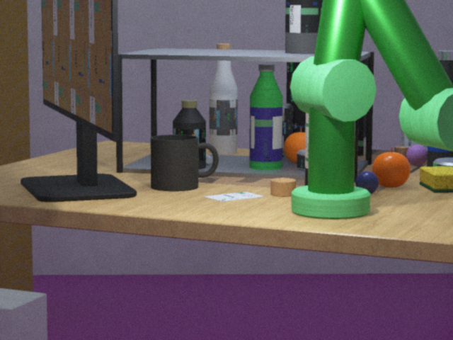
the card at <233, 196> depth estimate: 6.7 feet.
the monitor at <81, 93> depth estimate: 6.6 feet.
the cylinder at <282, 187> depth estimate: 6.7 feet.
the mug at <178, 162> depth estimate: 6.9 feet.
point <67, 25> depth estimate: 6.9 feet.
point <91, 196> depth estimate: 6.6 feet.
